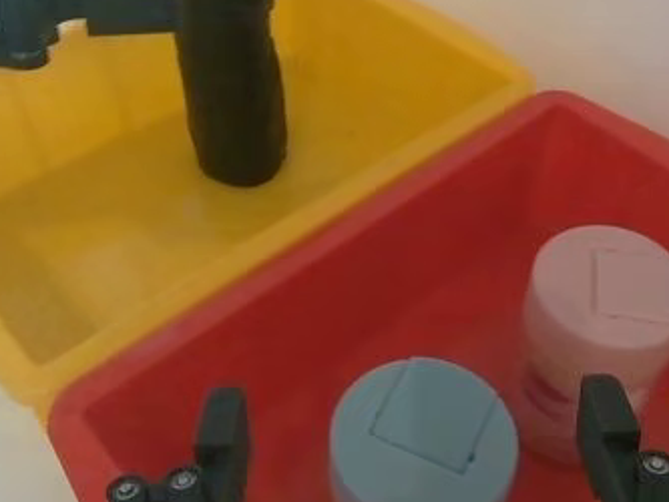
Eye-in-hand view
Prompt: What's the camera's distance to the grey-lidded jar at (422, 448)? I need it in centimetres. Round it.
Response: 19

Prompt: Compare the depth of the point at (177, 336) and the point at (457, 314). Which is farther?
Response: point at (457, 314)

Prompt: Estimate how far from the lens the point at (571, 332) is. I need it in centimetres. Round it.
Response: 22

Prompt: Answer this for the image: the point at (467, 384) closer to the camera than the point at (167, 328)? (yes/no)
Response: yes

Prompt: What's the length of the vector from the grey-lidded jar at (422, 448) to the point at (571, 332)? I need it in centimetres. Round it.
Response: 6

